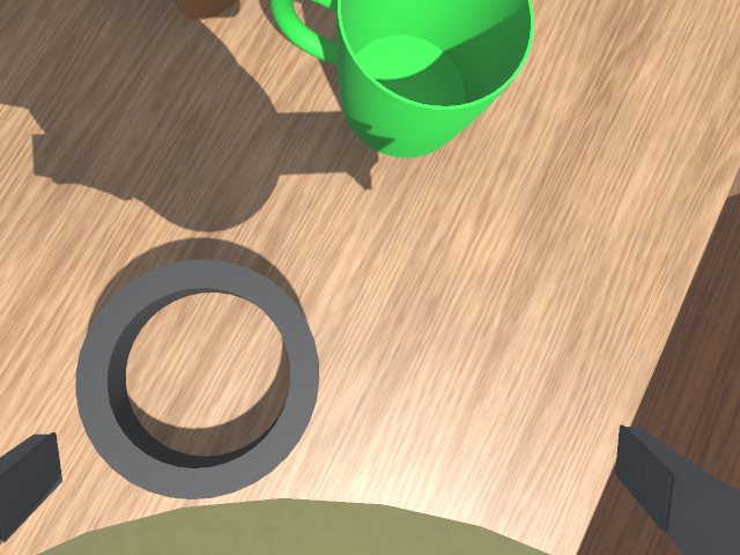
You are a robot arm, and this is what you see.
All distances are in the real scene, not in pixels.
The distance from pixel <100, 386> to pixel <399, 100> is 169 millimetres.
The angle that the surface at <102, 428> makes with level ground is 0°.
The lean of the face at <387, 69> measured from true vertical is 90°.
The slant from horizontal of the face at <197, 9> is 90°.
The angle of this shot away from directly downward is 9°.
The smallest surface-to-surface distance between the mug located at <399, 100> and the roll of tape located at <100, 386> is 83 millimetres.
